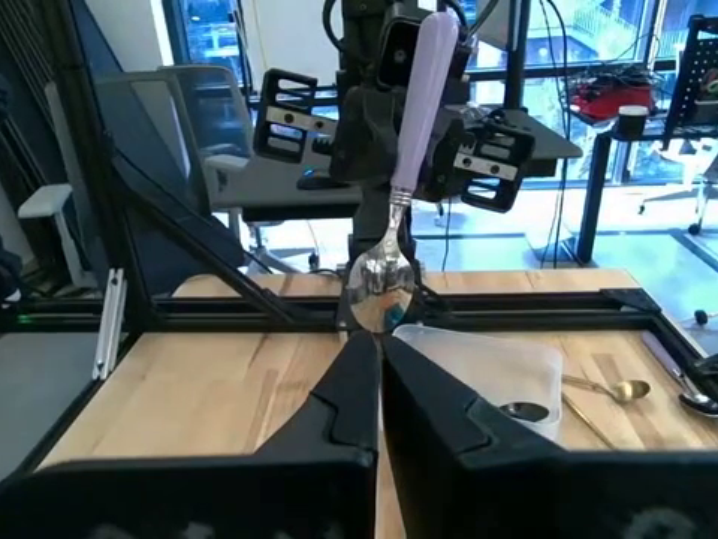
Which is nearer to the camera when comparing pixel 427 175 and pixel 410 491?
pixel 410 491

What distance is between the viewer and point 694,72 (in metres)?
1.88

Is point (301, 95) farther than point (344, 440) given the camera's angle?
Yes

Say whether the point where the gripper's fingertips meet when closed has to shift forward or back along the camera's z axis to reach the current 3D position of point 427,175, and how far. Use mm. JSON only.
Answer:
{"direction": "forward", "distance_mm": 213}

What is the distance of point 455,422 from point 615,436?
529 mm

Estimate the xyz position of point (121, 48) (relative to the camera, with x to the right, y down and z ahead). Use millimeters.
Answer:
(-1505, -1399, 2997)

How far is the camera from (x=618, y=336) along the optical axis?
66.3cm

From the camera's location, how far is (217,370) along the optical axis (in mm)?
634

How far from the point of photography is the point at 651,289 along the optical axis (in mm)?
2408

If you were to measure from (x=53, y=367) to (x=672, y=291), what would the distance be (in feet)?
9.35

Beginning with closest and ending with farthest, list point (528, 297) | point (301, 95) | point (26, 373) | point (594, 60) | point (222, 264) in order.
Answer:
point (301, 95)
point (222, 264)
point (528, 297)
point (26, 373)
point (594, 60)

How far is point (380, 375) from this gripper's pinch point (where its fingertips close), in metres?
0.03

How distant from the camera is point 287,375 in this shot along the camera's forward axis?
61.9 cm

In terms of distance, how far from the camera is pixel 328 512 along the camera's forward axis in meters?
0.04

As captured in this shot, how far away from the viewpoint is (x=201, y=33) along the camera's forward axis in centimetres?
320.5

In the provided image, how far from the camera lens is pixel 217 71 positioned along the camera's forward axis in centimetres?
196.1

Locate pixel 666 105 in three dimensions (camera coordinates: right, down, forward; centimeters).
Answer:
(134.6, -71.9, 216.4)

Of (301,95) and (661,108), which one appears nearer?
(301,95)

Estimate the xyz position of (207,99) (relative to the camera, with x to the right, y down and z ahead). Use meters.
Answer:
(-0.633, -0.706, 1.988)

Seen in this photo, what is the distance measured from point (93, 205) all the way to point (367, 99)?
48.5 centimetres

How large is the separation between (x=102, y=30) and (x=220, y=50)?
72.3 centimetres

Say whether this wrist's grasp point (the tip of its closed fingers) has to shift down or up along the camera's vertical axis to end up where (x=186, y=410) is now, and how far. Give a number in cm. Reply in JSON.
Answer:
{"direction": "down", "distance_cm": 14.9}

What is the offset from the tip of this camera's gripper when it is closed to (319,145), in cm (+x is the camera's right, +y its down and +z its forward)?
(-3.4, -10.2, 22.0)

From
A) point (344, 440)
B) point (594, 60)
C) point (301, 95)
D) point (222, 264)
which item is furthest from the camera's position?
point (594, 60)

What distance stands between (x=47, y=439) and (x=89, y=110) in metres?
0.39

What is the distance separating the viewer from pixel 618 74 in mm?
2398

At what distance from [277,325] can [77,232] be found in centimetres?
126.7
